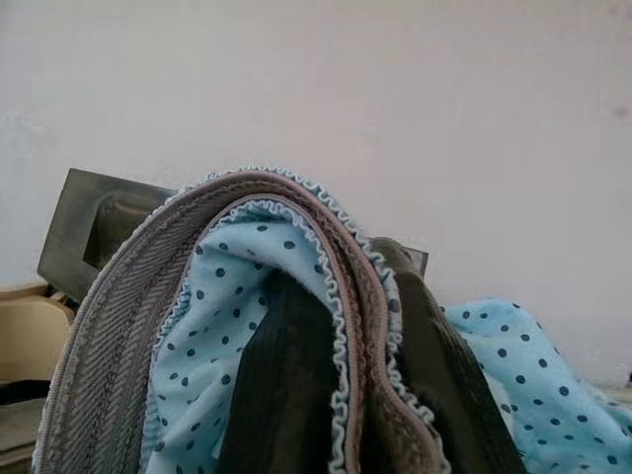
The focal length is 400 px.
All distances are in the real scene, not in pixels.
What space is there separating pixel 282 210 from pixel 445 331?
0.108 ft

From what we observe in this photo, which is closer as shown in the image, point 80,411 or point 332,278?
point 332,278

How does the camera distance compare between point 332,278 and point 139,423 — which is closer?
point 332,278

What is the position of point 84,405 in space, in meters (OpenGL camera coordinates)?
(-0.052, -0.039, -0.090)

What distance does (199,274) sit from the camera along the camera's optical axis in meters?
0.079

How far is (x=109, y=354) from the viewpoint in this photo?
0.092m

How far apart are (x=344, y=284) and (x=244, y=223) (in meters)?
0.025

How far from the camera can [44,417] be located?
0.292 ft

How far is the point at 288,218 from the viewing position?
0.070 metres

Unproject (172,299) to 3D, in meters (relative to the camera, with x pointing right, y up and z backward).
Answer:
(-0.034, -0.016, -0.094)

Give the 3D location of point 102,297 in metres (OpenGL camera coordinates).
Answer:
(-0.048, -0.014, -0.089)

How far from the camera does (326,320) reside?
6.1 cm

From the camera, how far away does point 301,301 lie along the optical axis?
6.3cm

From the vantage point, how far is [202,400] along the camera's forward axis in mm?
80

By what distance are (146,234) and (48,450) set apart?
5.2 centimetres

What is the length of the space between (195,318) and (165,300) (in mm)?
16

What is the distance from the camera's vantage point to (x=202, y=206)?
0.086 meters

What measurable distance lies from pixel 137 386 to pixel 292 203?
60 millimetres

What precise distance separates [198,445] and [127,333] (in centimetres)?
3.1

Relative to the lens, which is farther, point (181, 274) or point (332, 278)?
point (181, 274)

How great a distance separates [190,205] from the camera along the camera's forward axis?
0.086 m
